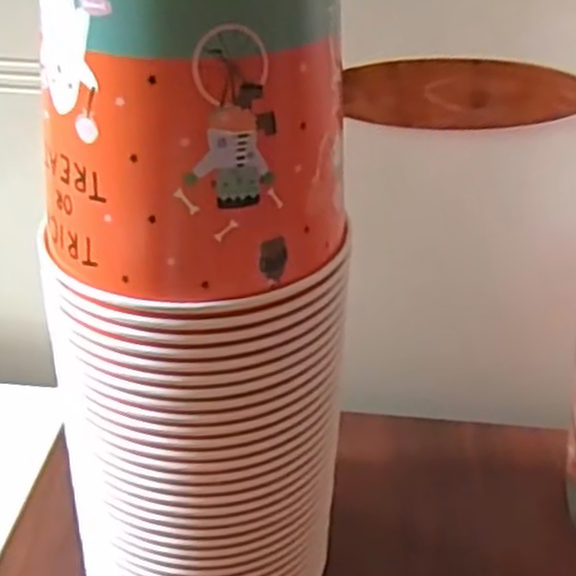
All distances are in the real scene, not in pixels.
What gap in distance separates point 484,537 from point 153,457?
268mm

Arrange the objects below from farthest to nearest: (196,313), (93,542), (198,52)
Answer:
1. (93,542)
2. (196,313)
3. (198,52)

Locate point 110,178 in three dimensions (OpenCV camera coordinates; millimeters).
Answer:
(-75, -46, 336)

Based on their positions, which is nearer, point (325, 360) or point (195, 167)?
point (195, 167)

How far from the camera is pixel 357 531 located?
55.1 cm

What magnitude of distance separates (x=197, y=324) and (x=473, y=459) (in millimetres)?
348

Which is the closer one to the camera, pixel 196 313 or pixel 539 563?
pixel 196 313

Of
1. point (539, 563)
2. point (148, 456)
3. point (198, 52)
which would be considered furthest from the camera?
point (539, 563)

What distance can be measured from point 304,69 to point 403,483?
362 millimetres

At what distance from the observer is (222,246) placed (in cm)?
34.6

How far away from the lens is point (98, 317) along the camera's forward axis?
0.37 m

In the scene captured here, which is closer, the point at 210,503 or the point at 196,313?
the point at 196,313

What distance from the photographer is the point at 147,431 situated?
0.40m

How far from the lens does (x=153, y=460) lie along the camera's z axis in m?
0.41

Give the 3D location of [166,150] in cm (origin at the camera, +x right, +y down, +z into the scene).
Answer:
(-5.0, -5.6, 32.5)

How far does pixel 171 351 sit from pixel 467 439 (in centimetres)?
36.0

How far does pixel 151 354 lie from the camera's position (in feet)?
1.19

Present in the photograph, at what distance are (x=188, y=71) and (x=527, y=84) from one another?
1.114ft

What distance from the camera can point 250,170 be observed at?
0.34 m

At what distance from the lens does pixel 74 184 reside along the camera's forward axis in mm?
348

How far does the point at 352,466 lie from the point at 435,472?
6.4 centimetres

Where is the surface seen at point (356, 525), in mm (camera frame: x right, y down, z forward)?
(48, 166, 556)

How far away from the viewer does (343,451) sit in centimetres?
61.8
